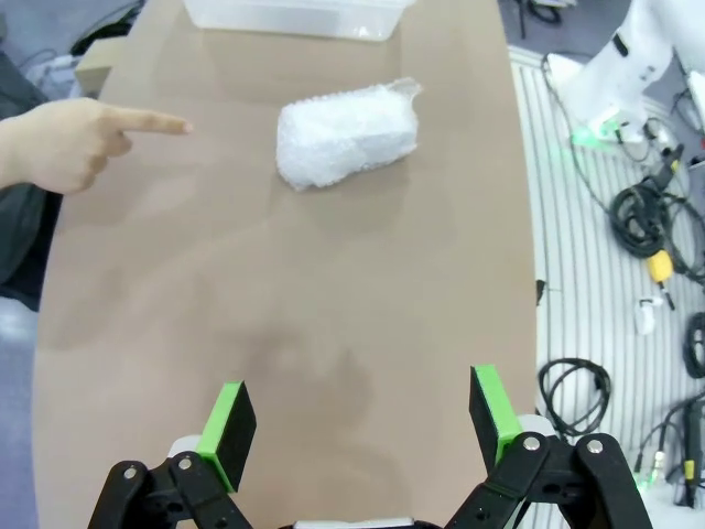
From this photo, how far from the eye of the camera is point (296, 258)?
1.397 feet

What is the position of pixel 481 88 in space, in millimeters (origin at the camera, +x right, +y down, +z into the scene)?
(182, -262, 515)

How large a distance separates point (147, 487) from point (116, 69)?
0.58 metres

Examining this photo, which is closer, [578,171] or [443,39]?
[443,39]

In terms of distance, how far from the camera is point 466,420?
410mm

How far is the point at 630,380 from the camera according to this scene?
59.2 cm

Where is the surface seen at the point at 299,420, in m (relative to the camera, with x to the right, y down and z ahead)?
(-0.058, 0.153, 0.389)

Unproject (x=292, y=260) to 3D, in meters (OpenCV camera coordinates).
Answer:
(-0.067, -0.011, 0.425)

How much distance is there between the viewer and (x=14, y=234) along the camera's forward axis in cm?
45.4

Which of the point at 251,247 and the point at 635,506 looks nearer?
the point at 635,506

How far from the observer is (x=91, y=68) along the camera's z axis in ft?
3.76

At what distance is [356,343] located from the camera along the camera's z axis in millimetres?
414

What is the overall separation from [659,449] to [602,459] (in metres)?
0.70

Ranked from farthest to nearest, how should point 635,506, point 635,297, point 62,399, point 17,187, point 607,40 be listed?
point 607,40, point 635,297, point 17,187, point 62,399, point 635,506

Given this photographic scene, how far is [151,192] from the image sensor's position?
41.9 cm

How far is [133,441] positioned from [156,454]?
1.17 inches

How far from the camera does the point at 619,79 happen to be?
55.5 cm

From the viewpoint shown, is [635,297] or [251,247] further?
[635,297]

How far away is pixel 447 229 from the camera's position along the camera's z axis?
0.46 metres

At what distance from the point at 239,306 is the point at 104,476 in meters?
0.26

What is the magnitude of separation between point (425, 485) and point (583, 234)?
0.52 metres

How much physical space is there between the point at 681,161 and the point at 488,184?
0.71 m

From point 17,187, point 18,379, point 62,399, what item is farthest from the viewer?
point 18,379
